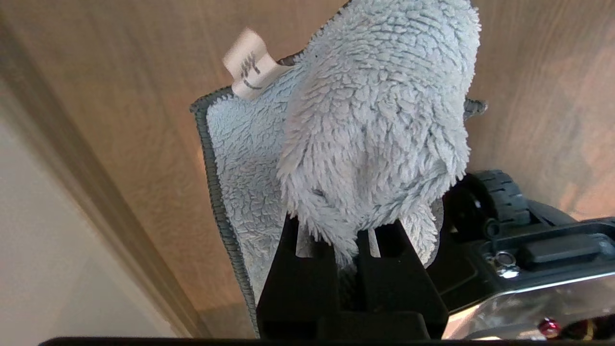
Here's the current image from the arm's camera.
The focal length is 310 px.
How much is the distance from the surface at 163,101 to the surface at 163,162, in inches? About 4.0 inches apart.
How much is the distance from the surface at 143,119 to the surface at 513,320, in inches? About 22.4 inches apart.
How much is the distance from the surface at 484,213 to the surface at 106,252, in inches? About 23.4 inches apart.
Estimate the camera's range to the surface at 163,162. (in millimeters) Its depth is about 484 millimeters.
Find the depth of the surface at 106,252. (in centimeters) Roughly 49.6 centimeters from the viewpoint.
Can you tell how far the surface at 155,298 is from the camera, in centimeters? Roughly 59.5 centimeters.
